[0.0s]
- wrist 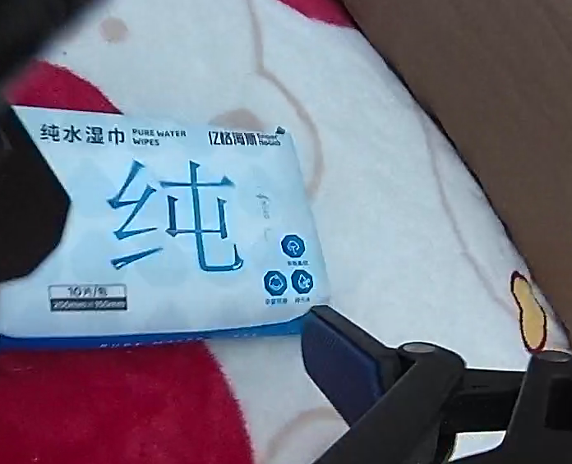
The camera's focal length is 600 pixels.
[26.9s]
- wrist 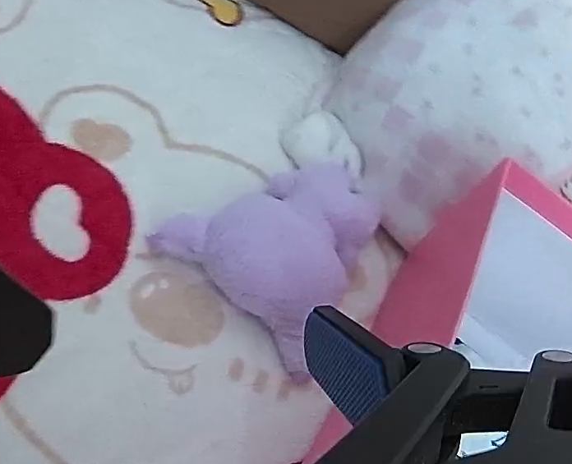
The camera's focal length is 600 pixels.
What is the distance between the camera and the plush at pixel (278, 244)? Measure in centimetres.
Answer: 30.2
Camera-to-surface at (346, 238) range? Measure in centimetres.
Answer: 32.7
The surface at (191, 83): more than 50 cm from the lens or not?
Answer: No
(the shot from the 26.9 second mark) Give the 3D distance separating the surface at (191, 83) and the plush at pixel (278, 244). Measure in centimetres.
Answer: 13.5
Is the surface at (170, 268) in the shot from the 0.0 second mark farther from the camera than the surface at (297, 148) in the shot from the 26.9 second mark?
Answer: No
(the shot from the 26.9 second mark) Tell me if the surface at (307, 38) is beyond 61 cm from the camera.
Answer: No
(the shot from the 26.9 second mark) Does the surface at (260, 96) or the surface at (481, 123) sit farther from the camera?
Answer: surface at (260, 96)
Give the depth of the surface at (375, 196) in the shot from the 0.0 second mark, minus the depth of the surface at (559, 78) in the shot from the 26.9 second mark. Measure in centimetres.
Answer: -6.8
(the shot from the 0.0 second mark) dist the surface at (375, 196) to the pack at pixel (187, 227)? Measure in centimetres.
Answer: 10.3
